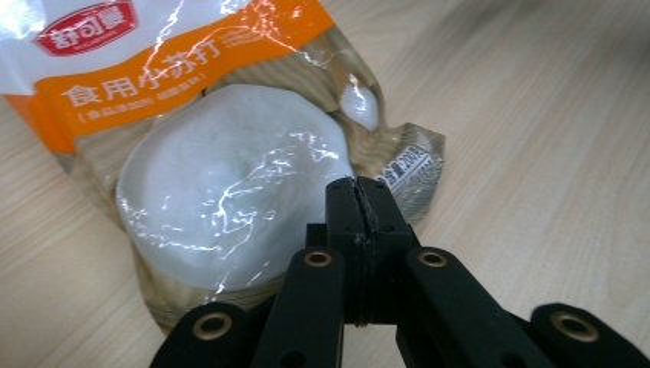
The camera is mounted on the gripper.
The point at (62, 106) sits 14.0cm from the camera.
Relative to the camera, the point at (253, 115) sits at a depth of 14.1cm.
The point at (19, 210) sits 14.8cm from the camera.
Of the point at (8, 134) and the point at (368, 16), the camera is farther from the point at (368, 16).
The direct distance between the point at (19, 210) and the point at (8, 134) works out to 4.7cm.
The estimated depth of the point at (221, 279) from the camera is 10.8cm.
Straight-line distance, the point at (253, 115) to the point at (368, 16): 13.3cm.
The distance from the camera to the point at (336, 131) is 14.2cm.
